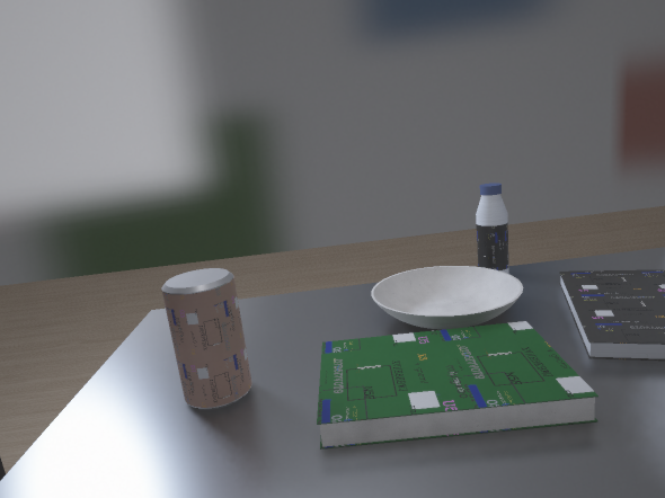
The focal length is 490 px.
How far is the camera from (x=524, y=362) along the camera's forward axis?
435mm

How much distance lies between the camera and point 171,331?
453 mm

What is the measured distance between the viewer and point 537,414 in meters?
0.379

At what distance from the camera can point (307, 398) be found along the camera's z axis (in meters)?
0.462

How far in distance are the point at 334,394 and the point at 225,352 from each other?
0.358 ft

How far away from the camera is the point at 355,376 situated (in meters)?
0.445

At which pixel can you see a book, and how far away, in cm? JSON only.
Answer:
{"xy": [446, 385], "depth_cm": 41.2}

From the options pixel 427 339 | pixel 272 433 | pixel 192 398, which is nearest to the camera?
pixel 272 433

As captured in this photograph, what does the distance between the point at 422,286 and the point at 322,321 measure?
0.148m

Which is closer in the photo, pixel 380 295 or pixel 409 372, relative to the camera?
pixel 409 372

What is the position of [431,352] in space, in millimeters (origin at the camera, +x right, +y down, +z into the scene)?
(96, 100, 474)

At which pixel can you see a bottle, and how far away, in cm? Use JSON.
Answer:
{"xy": [491, 229], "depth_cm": 69.7}

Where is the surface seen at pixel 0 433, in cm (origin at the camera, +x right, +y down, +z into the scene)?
(-152.4, 84.7, 226.8)

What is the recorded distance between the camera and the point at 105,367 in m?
0.580

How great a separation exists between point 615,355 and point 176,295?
415 mm

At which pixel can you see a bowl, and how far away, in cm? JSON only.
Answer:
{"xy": [446, 295], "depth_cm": 66.3}

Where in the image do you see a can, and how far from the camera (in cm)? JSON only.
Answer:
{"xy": [207, 337], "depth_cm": 44.2}

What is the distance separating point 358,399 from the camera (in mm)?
408

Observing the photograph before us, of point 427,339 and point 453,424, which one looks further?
point 427,339

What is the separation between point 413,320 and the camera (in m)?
0.546

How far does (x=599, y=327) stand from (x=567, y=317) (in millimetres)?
73
